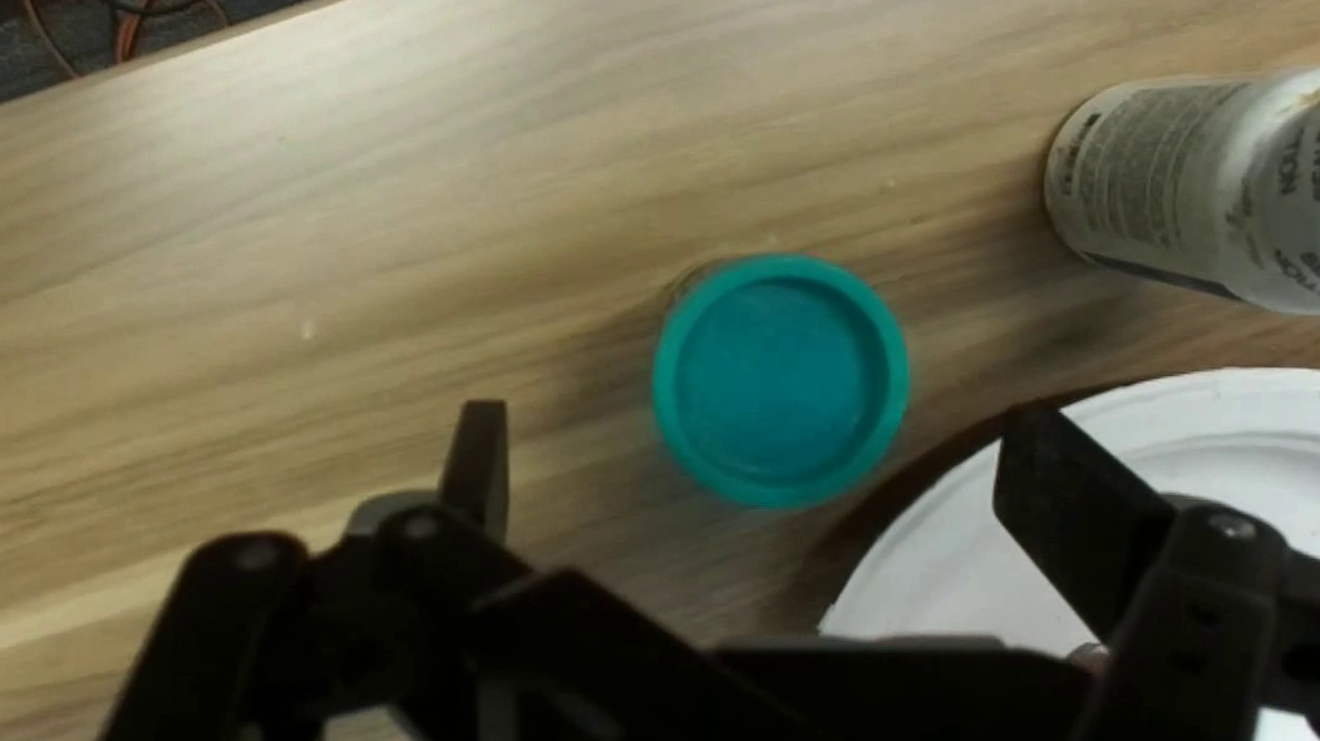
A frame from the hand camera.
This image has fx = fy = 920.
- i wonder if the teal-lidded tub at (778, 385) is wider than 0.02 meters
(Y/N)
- Y.
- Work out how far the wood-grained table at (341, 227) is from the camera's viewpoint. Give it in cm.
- 22.9 centimeters.
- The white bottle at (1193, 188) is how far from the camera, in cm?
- 17.5 centimeters.
